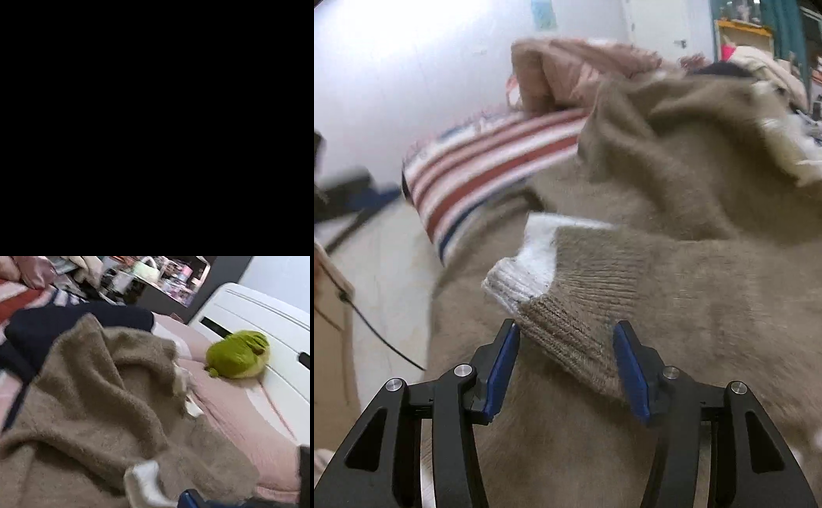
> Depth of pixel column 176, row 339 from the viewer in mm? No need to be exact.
Approximately 1214 mm
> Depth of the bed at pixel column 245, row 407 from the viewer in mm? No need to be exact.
Approximately 827 mm
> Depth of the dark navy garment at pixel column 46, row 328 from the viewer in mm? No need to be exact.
Approximately 402 mm
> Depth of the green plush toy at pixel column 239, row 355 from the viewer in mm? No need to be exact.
Approximately 954 mm
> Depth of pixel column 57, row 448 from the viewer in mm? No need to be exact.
Approximately 242 mm
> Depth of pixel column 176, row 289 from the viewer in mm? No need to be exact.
Approximately 2102 mm
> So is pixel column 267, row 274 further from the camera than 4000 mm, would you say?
Nope
